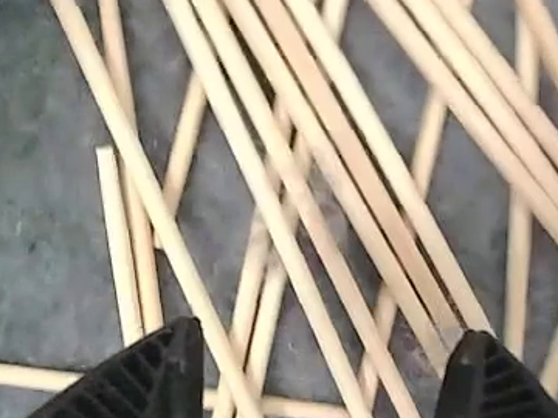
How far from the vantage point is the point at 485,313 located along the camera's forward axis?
0.210 metres

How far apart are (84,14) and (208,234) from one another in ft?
0.223

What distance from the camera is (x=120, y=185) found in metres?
0.192

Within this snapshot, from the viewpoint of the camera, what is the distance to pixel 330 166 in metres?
0.191

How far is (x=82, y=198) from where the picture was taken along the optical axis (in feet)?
0.633

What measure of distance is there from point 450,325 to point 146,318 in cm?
8.6

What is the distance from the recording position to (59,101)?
188mm

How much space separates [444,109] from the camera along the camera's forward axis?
0.197 meters

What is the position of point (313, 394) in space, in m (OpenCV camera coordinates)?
(0.010, 0.055, 0.210)

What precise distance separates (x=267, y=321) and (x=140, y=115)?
0.068 meters

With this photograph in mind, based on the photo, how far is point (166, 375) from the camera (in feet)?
0.381

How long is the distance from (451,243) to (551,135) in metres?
0.039

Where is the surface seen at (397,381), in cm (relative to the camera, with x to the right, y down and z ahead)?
(3.4, 4.9, 20.3)

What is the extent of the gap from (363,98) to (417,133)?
0.067ft

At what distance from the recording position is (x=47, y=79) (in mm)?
186

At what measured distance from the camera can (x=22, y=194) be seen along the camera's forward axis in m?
0.191

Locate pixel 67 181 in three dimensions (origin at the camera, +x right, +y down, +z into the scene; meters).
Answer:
(-0.058, -0.008, 0.192)

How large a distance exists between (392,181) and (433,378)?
0.062 m
